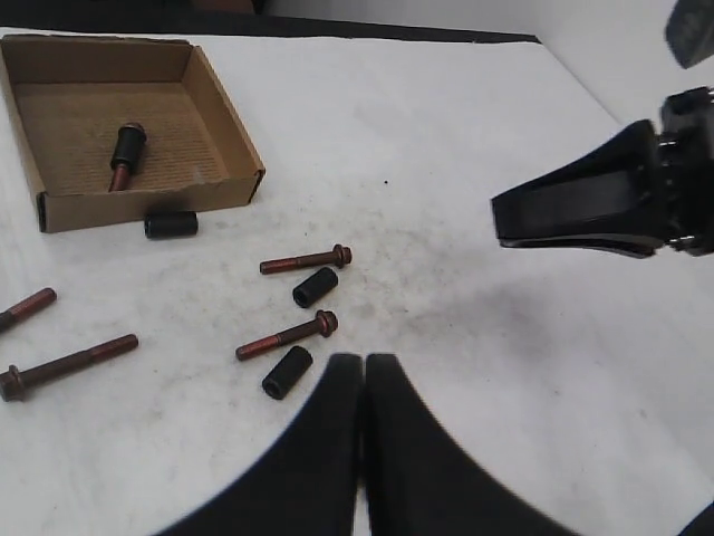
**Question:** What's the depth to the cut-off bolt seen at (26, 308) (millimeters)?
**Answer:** Roughly 324 millimeters.

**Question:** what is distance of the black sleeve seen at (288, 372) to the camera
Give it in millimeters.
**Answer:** Roughly 354 millimeters.

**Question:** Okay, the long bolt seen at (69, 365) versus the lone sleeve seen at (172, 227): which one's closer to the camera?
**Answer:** The long bolt.

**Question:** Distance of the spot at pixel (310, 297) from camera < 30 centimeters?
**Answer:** No.

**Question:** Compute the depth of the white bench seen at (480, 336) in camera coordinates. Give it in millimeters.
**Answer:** Roughly 457 millimeters.

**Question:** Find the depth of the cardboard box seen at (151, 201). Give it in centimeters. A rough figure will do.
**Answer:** Roughly 38 centimeters.

